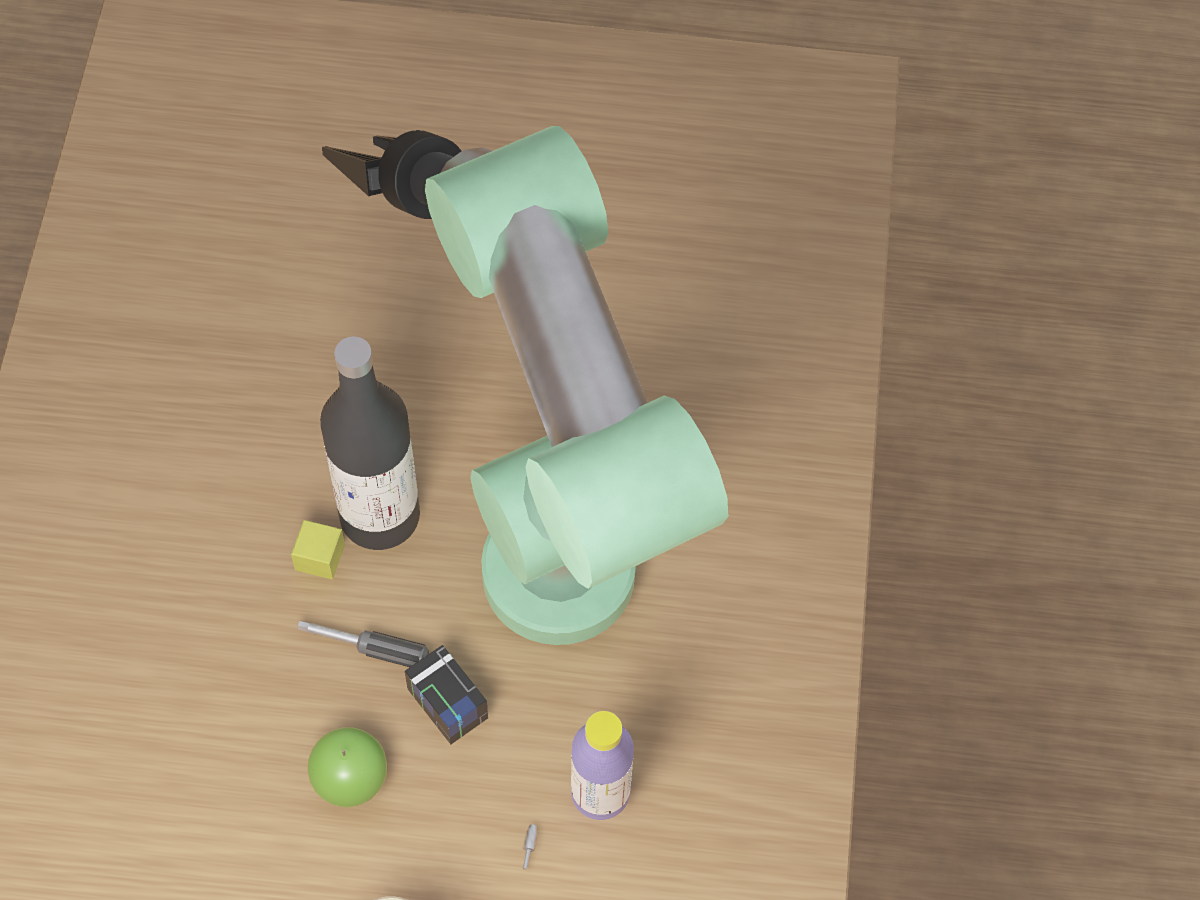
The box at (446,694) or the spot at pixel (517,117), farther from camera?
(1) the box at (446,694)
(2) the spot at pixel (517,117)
(2)
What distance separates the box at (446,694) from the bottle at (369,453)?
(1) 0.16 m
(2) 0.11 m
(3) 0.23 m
(3)
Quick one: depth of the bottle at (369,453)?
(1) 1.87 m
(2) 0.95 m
(1)
